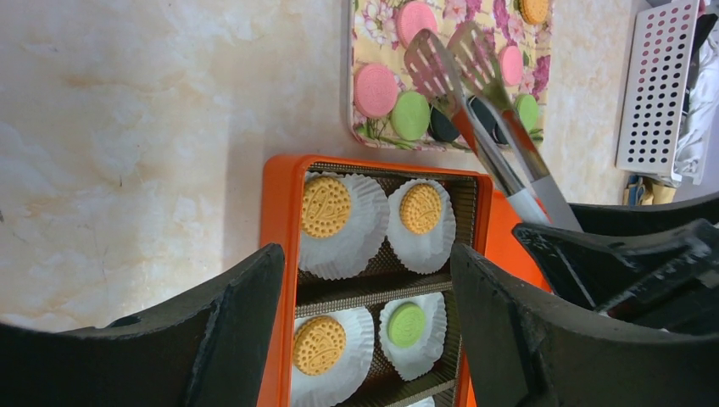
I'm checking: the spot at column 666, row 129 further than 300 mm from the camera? yes
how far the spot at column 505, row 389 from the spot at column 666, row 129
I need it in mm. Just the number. 691
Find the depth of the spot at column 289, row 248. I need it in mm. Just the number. 236
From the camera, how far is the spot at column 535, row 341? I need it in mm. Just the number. 75
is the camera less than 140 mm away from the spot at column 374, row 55 no
